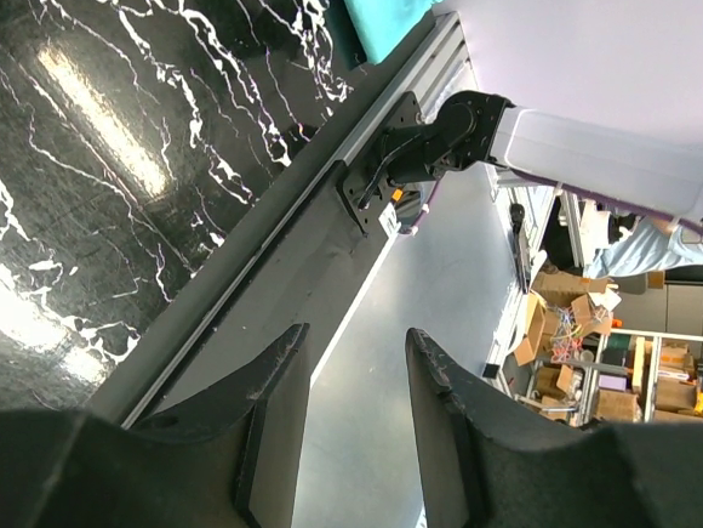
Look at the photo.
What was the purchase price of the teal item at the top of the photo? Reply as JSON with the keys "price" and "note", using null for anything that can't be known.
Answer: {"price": null, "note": "The price can't be told from the photo."}
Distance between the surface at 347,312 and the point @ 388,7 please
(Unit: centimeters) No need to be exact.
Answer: 33cm.
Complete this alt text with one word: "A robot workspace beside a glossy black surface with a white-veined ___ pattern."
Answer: Marble
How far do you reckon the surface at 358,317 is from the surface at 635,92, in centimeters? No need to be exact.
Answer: 54cm.
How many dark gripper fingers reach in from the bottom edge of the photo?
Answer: There are two gripper fingers.
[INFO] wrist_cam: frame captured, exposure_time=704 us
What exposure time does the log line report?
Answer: 704 us
